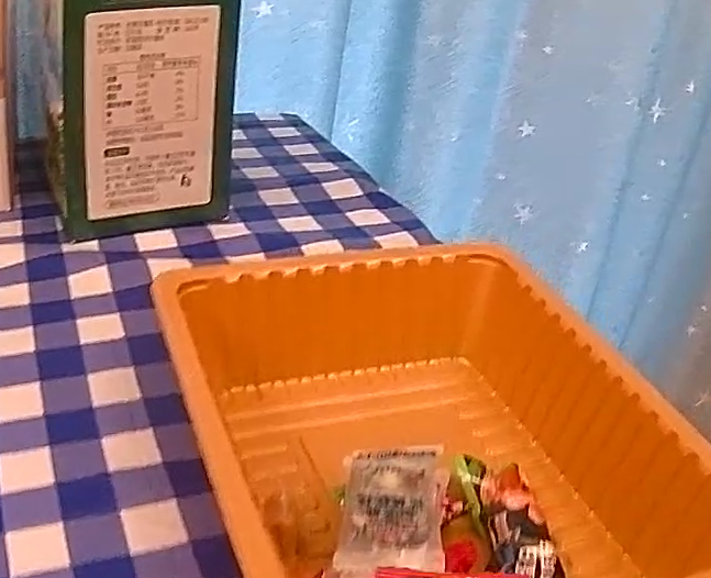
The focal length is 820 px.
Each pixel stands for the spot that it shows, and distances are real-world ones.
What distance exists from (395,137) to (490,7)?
7.83 inches

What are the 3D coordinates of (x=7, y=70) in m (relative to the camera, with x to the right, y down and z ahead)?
(-0.268, -0.175, 0.579)

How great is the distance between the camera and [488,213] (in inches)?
40.42

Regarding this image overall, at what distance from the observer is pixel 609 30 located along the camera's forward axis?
899 mm

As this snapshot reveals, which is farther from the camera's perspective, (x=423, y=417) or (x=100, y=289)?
(x=100, y=289)

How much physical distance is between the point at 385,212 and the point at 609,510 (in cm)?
35.1

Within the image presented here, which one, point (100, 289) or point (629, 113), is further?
point (629, 113)

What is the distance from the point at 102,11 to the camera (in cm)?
51.1

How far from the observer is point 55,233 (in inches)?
23.33

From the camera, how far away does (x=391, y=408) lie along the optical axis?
453 mm

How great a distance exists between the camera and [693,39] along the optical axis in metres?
0.935

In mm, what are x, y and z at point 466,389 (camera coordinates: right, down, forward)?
(65, 58, 474)

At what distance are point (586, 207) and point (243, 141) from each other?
0.451m

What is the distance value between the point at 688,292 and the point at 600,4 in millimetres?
508

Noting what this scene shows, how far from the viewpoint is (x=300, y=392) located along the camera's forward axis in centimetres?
45.5

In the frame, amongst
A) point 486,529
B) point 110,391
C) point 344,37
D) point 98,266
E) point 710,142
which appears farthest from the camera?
point 710,142

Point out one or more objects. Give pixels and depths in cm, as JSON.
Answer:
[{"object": "orange plastic tray", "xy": [645, 432], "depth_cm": 36.8}, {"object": "green box", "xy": [145, 91], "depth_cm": 55.3}]

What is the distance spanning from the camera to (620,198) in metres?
1.018
